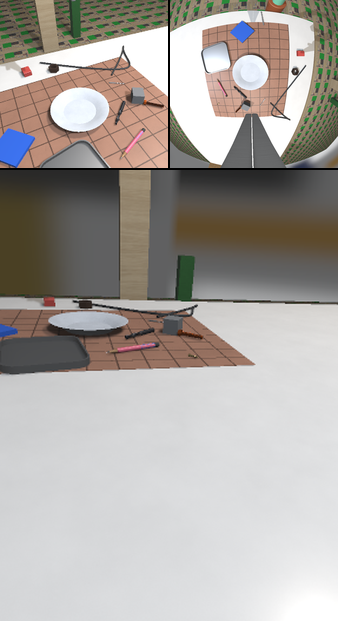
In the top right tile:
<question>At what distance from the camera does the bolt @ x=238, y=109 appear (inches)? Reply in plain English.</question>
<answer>17.2 inches from the camera.</answer>
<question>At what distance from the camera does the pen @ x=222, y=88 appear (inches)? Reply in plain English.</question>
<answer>15.6 inches from the camera.</answer>
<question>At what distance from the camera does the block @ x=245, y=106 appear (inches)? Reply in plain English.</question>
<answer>15.9 inches from the camera.</answer>
